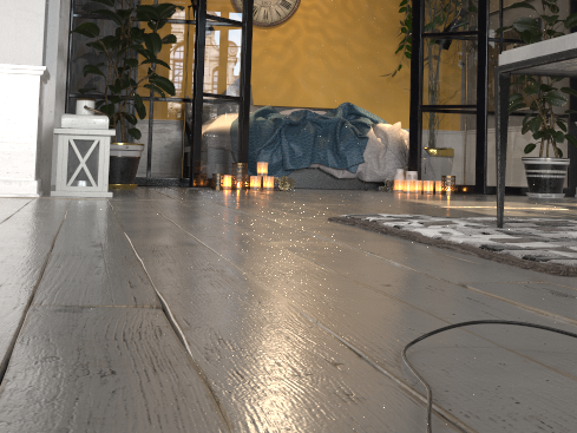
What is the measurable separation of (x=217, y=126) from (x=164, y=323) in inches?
249

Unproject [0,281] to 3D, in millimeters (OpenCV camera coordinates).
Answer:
(-403, 88, 1505)

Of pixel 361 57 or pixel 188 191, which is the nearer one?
pixel 188 191

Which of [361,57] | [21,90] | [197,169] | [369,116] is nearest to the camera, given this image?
[21,90]

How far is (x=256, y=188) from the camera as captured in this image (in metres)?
7.40

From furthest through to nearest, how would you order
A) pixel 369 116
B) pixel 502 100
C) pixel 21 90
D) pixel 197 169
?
pixel 369 116, pixel 197 169, pixel 21 90, pixel 502 100

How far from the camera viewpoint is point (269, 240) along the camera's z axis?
97.8 inches

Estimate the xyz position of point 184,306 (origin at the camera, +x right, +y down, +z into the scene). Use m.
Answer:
(-0.13, 0.11, 1.31)

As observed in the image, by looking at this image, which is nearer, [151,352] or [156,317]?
[151,352]

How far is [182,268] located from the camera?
5.81 ft

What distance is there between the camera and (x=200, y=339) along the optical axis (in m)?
1.06

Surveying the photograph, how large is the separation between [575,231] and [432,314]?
153 centimetres

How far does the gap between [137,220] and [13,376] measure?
239 centimetres

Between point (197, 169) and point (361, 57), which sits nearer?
point (197, 169)

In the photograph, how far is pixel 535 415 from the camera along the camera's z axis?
768 millimetres

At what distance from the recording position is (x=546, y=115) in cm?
819

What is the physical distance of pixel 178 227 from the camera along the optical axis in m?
2.95

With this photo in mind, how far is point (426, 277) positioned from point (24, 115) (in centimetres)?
337

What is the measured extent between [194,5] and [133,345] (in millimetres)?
6841

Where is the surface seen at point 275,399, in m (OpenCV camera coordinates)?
(-0.01, 0.14, 0.81)

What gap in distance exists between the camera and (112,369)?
89 cm

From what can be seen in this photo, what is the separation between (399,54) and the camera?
10685 mm

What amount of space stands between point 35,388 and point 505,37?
7.69m
